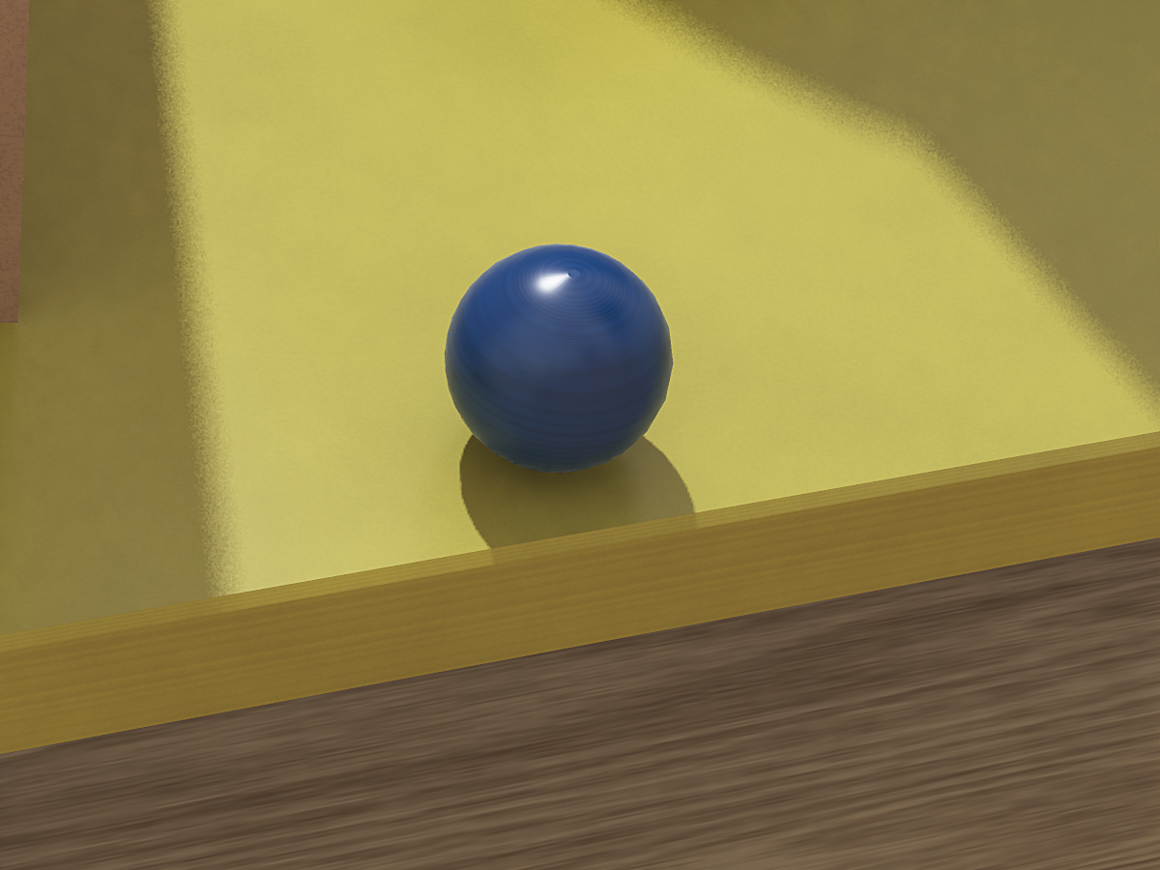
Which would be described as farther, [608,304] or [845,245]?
[845,245]

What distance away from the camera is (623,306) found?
2.052ft

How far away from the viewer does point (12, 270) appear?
64.8cm

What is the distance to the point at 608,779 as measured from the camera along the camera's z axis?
6.000 feet

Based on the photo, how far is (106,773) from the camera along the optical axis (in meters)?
1.79

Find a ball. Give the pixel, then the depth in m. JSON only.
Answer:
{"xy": [558, 358], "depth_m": 0.620}

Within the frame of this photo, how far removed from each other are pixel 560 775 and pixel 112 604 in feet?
4.02

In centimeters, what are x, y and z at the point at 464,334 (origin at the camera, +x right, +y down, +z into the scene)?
(-2.0, -1.7, 62.9)

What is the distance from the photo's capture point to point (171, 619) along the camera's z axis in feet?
2.01

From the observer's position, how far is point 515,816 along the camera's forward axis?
1804 millimetres

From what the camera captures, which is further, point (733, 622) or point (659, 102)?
point (733, 622)

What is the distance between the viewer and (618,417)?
24.65 inches

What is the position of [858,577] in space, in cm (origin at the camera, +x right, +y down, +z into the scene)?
(5.1, 2.6, 67.2)

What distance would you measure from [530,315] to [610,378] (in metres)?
0.02

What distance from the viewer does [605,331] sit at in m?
0.62

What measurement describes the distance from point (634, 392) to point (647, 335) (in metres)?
0.01

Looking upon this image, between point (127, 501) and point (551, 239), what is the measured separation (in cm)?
10.8

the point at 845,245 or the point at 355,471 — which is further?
the point at 845,245
